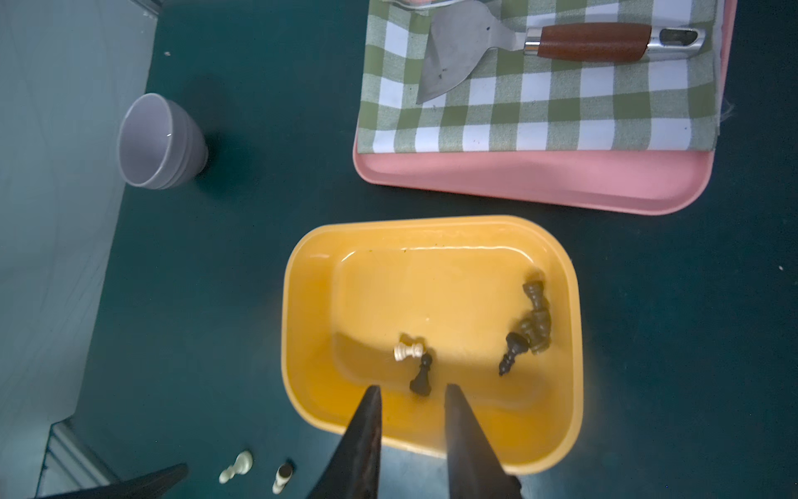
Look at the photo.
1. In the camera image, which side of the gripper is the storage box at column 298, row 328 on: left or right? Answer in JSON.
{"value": "left"}
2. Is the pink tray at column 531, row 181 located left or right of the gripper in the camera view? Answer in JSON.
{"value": "right"}
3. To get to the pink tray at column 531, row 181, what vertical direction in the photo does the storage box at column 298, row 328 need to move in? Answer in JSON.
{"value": "up"}
